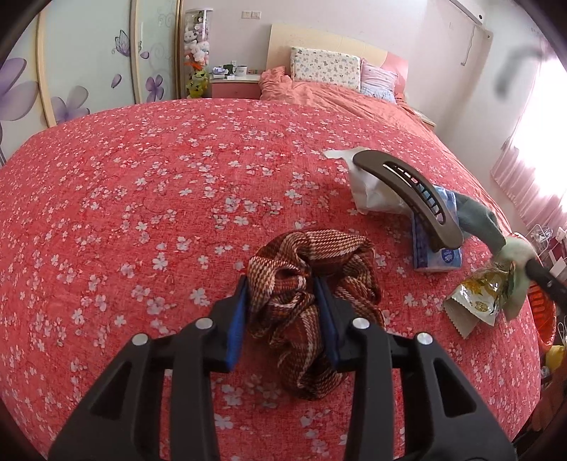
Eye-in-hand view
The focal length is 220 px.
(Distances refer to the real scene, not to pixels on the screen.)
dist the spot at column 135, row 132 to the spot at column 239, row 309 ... 1.0 feet
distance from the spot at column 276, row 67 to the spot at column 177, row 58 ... 3.1 feet
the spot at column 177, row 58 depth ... 4.5 feet
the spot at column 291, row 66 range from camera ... 4.8 feet
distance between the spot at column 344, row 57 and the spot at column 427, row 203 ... 6.8 feet
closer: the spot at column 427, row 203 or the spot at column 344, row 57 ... the spot at column 427, row 203
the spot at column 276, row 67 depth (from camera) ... 4.9 feet
